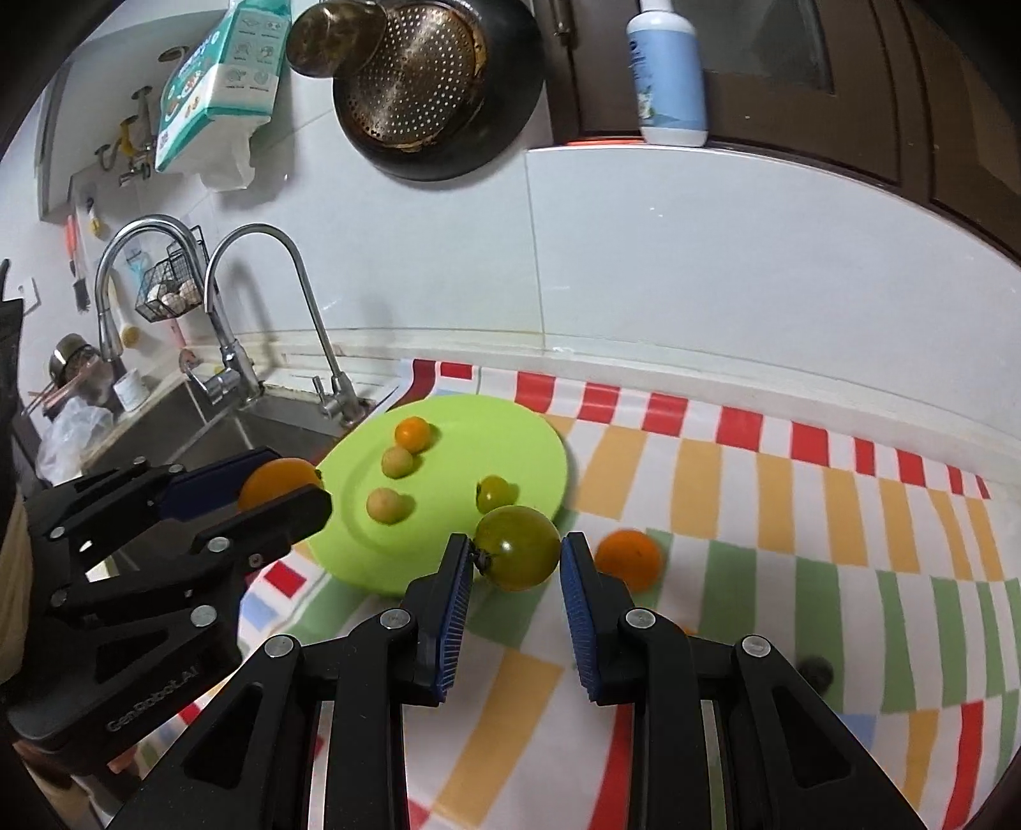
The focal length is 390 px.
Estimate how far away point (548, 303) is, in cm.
36.5
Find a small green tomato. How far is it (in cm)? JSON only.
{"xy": [495, 492], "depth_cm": 27.1}
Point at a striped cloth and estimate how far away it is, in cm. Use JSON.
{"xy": [798, 524], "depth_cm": 23.8}
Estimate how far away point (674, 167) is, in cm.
23.8
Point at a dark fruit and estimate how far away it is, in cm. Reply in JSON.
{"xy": [817, 671], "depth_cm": 13.8}
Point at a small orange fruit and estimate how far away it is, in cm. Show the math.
Position in the image: (413, 433)
Edges: (396, 425), (431, 444)
Apparent size = √((431 - 396)² + (444 - 425)²) = 40 px
Actual size ≈ 3.6 cm
Depth = focal length × actual size / apparent size = 390 × 3.6 / 40 = 35.1 cm
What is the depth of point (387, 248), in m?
0.392
